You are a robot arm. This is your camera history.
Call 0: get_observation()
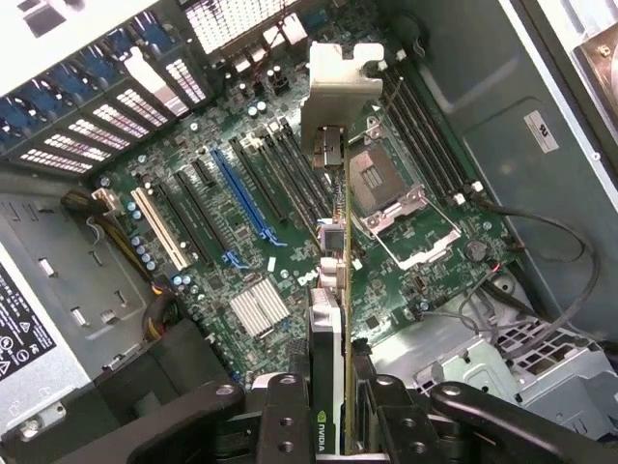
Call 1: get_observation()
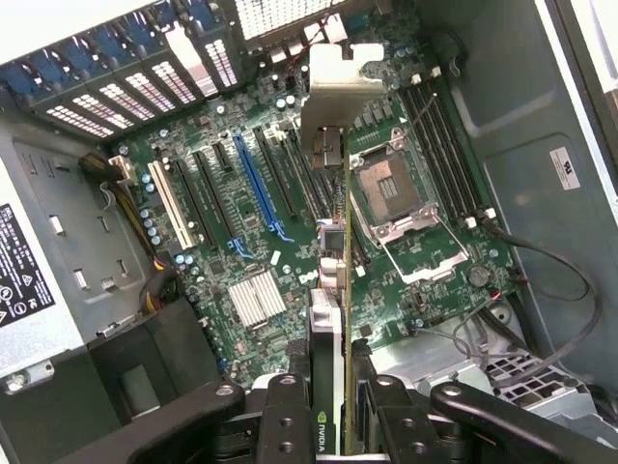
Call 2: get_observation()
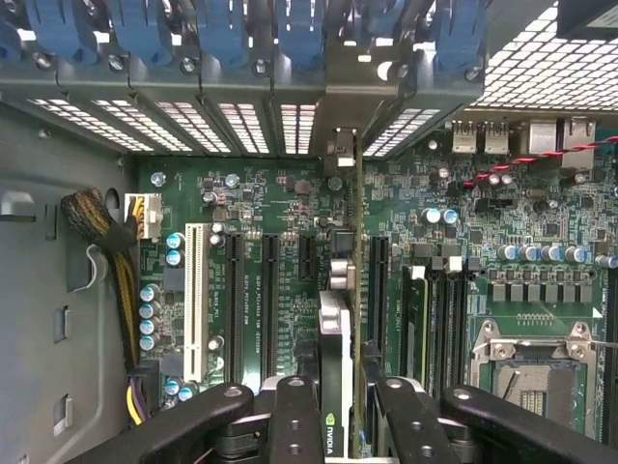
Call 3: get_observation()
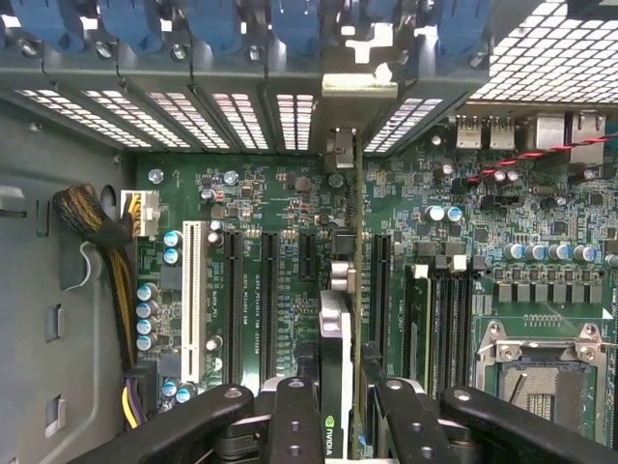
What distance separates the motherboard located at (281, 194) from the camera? 213 mm
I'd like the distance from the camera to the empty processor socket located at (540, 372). 215 mm
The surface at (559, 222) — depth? 215 mm
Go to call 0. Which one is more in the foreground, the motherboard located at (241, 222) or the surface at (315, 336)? The surface at (315, 336)
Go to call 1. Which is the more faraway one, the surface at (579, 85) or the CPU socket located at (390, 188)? The CPU socket located at (390, 188)
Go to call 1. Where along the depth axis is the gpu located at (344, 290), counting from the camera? 150 mm
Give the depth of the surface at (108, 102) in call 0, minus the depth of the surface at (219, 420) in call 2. 184 mm
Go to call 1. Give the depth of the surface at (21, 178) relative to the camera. 229 mm
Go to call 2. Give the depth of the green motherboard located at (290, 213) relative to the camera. 218 mm
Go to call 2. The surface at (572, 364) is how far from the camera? 222 mm
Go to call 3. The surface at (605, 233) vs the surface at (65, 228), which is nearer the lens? The surface at (65, 228)
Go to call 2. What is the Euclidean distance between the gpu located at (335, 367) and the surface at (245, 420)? 53 mm
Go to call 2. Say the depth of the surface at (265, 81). 109 mm
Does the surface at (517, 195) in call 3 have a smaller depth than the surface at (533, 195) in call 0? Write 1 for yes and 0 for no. 1
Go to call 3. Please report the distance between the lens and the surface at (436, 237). 214 mm
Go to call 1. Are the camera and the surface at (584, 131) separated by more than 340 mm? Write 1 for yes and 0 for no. 0
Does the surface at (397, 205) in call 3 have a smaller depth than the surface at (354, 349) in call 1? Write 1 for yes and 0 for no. 0
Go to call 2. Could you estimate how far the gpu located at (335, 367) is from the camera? 136 mm
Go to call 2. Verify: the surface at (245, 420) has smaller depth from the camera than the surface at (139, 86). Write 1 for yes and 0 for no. 1
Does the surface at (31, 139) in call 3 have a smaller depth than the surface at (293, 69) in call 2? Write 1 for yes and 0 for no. 0
